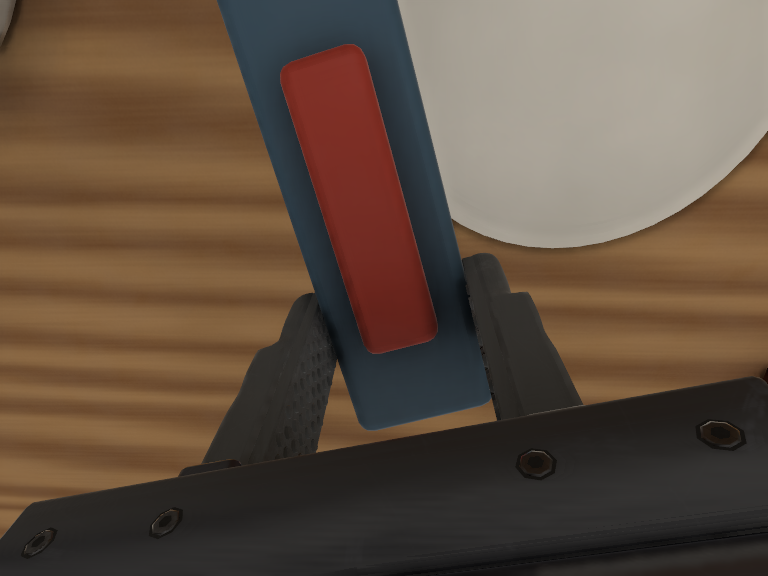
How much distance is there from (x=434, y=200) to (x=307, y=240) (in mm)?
37

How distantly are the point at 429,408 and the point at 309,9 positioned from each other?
4.56 inches

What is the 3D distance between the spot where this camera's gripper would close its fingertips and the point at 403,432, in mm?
340

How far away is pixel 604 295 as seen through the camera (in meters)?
0.389

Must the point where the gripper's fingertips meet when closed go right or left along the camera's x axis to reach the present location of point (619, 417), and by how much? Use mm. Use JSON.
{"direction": "right", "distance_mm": 25}

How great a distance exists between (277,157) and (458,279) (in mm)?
61

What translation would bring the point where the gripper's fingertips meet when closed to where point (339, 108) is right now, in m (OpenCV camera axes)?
(-0.016, -0.048, -0.040)

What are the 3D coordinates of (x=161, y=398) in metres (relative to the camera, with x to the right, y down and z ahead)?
(-0.215, 0.107, 0.462)

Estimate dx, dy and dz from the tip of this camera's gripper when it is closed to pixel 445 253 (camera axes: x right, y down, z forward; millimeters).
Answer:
(13, -14, -20)

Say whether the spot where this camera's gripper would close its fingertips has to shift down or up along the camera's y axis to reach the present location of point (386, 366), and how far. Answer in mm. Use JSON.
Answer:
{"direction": "down", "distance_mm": 20}

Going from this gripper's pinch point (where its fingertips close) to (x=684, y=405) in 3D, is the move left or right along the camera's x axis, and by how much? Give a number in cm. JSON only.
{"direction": "right", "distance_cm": 3.3}

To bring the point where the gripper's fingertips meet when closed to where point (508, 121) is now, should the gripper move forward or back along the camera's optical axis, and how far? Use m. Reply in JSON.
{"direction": "forward", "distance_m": 0.159}

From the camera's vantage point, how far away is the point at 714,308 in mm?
389

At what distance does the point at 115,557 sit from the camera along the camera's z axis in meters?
0.063

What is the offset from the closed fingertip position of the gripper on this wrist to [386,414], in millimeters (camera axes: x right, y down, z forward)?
(-4, 36, -6)

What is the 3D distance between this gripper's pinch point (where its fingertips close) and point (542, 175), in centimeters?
22.0

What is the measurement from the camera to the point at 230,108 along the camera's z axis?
1.102 feet

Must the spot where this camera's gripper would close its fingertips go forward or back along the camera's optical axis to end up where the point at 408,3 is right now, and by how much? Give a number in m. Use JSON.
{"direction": "forward", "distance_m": 0.133}

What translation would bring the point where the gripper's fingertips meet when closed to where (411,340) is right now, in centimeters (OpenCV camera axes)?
(0.3, 1.0, -2.3)

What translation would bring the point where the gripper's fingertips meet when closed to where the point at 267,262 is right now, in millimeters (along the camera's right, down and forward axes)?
(-100, -25, 234)
